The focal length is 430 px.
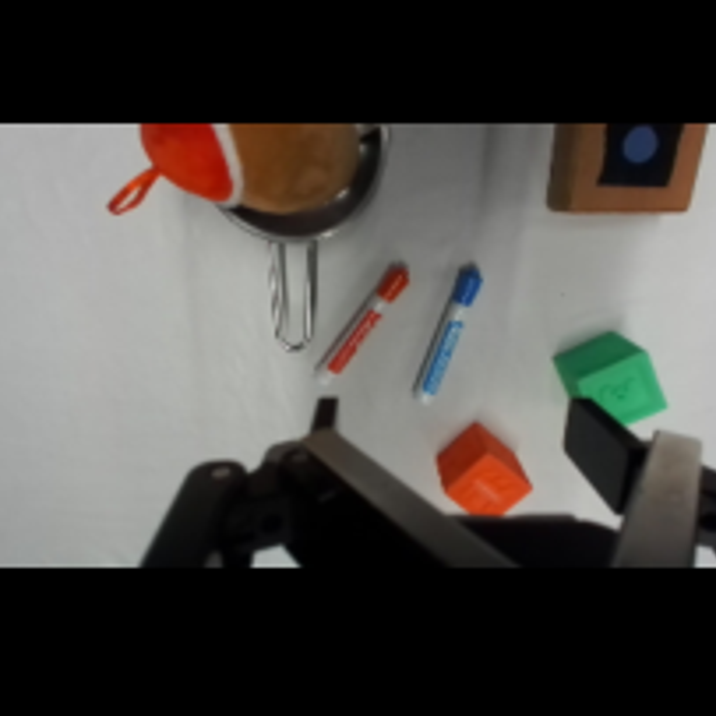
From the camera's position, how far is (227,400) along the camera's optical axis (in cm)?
40.6

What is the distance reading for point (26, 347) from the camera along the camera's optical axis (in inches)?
15.59

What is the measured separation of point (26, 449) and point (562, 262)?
21.05 inches

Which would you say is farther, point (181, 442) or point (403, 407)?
point (181, 442)

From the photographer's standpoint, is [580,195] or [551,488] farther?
[551,488]

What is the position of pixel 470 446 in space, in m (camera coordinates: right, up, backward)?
(0.102, -0.079, -0.382)

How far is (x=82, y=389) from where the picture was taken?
40.9cm

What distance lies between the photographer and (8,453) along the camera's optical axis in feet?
1.436

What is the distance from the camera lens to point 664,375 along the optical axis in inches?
14.73

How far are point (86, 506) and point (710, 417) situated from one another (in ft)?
2.042

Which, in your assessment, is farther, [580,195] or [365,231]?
[365,231]

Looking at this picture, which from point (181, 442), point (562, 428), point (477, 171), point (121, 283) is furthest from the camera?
point (181, 442)

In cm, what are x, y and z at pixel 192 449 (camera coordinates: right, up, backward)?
(-16.3, -9.1, -42.7)

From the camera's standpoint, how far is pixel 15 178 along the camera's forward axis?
1.130 ft

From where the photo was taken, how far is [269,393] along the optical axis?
401mm

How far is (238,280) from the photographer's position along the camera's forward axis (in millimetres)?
365

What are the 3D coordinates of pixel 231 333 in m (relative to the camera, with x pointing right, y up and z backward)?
(-0.113, 0.022, -0.382)

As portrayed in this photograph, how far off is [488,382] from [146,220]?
12.72 inches

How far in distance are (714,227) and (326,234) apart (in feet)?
1.006

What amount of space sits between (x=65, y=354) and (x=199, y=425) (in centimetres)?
13.5

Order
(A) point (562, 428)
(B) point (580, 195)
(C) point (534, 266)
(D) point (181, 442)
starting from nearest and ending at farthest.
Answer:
(B) point (580, 195) < (C) point (534, 266) < (A) point (562, 428) < (D) point (181, 442)

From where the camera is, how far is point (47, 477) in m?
0.447

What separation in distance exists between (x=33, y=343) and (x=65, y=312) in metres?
0.047
